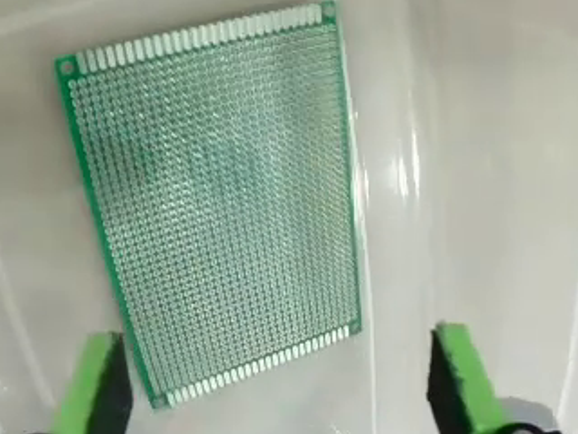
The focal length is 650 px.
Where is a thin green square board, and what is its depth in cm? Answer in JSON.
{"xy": [212, 127], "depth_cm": 18.2}
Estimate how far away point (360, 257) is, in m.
0.22
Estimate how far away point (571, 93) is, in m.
0.25
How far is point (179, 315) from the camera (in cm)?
19.7
